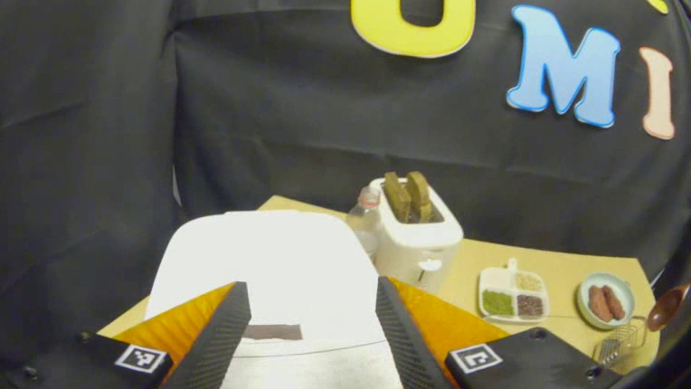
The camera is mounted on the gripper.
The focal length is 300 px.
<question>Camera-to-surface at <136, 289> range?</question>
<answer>73.3 cm.</answer>
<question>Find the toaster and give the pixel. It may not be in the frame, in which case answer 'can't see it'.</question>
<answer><413, 236></answer>
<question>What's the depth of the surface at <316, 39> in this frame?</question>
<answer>Somewhere near 61.4 cm.</answer>
